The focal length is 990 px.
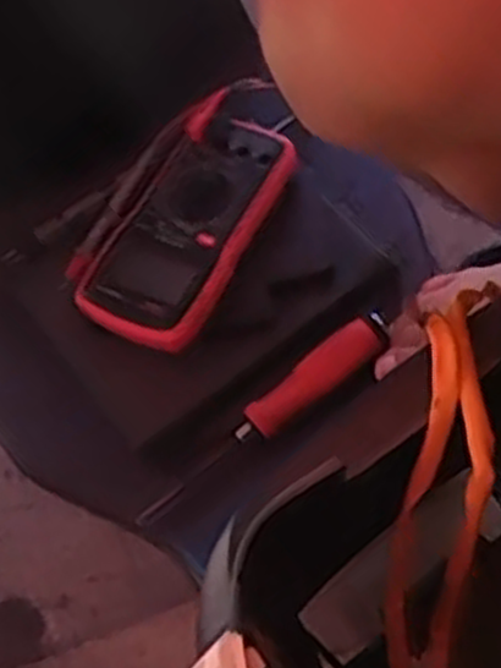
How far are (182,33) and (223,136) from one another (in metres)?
0.242

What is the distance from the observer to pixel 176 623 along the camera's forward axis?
2.994 feet

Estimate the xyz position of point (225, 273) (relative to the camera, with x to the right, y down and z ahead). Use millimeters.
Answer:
(-16, -41, 689)

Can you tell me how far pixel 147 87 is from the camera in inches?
37.34

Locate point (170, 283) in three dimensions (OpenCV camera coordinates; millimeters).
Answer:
(-52, -33, 680)

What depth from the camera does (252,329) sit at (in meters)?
0.696

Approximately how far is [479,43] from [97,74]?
59.4 cm

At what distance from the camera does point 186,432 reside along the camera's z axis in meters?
0.691

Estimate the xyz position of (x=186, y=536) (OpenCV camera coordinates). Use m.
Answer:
(-0.043, 0.138, 0.671)

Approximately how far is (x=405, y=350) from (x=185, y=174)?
7.95 inches

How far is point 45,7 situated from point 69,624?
53.8 centimetres

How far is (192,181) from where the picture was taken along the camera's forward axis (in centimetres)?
71.9

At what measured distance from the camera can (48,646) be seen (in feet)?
3.053

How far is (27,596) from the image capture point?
950mm

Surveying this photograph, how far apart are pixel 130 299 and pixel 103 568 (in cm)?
36.8

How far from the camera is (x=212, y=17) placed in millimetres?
937

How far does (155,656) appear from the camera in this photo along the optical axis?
90.6 centimetres
